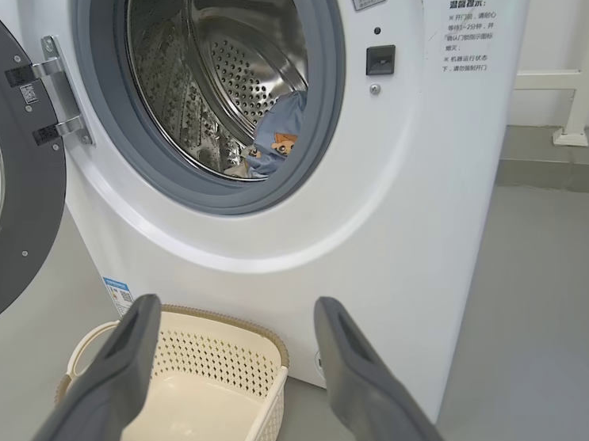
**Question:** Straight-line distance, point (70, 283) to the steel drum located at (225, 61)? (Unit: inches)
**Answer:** 24.7 in

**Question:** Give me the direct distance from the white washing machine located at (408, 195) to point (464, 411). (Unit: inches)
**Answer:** 13.8 in

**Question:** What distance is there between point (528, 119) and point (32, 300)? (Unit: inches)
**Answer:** 49.0 in

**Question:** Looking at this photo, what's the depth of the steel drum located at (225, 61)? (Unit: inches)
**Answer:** 25.5 in

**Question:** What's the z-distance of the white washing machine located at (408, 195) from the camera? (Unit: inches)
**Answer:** 14.0 in

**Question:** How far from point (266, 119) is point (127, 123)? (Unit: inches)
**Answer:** 7.2 in

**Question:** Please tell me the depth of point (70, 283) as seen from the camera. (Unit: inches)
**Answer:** 33.9 in

